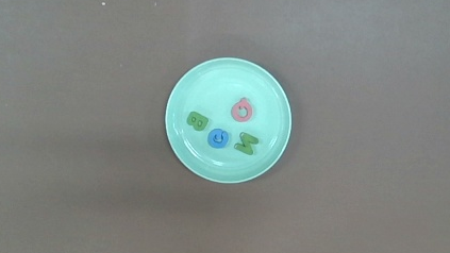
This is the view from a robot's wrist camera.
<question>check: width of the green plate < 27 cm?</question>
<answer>Yes.</answer>
